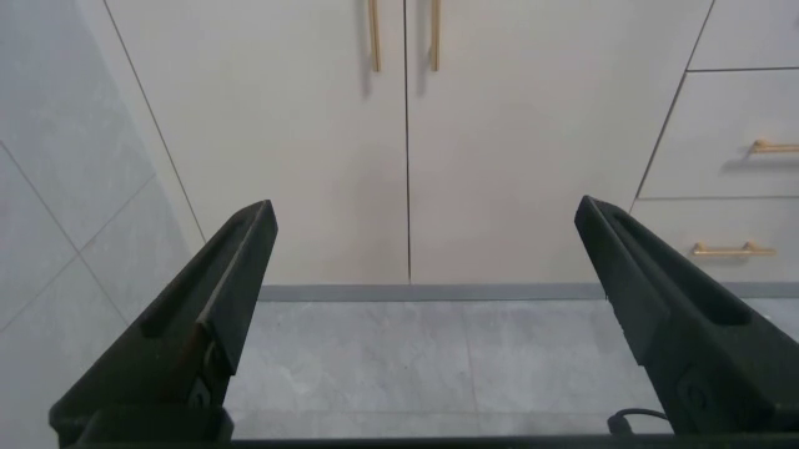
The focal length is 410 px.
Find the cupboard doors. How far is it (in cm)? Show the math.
Pixel: (524, 125)
Opposite edges: (410, 141), (654, 141)
Size in pixels = 654 - 410 = 244 px
Real size: about 37.7 cm
Distance from the camera = focal length * real size / size in pixels = 410 * 37.7 / 244 = 63.3 cm
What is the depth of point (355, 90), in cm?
58.1
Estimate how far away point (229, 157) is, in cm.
65.7
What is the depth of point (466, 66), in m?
0.554
